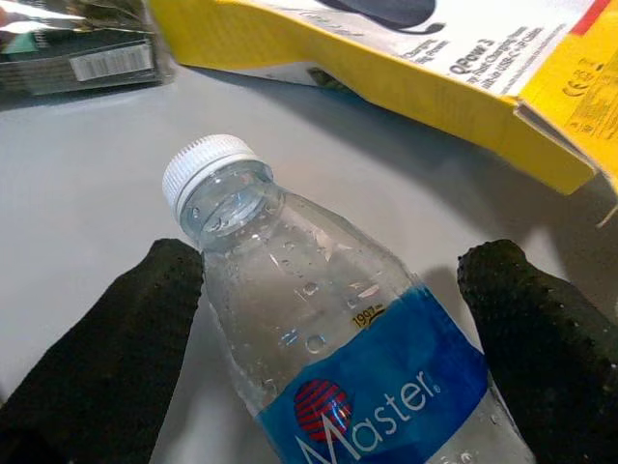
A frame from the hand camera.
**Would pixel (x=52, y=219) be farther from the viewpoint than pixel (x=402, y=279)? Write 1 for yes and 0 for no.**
1

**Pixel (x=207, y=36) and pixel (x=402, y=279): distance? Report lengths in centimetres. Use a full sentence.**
The straight-line distance between pixel (x=207, y=36) and pixel (x=402, y=279) is 12.5 centimeters.

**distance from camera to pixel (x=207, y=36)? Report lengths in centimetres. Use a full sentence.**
In this image, the depth of pixel (x=207, y=36) is roughly 15.3 centimeters.

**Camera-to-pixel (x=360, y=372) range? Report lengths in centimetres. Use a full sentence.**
The depth of pixel (x=360, y=372) is 7.3 centimeters.

